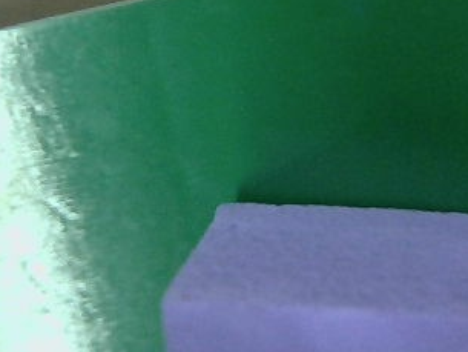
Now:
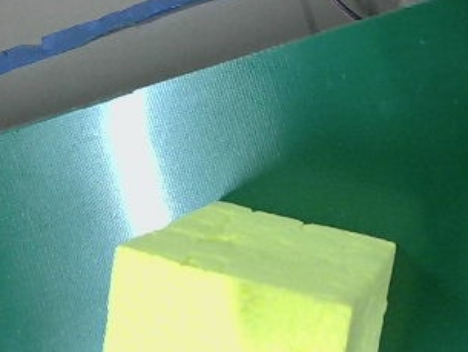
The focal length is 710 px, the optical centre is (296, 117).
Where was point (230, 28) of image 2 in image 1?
out of view
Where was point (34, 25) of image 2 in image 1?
out of view
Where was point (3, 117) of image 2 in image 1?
out of view
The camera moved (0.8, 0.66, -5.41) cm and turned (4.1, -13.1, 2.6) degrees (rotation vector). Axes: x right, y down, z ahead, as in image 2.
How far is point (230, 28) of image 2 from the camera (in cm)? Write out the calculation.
Match in image 1: out of view, so can't triangulate
Depth ≈ 29.4 cm
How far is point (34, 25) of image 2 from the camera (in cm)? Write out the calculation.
Match in image 1: out of view, so can't triangulate
Depth ≈ 32.2 cm
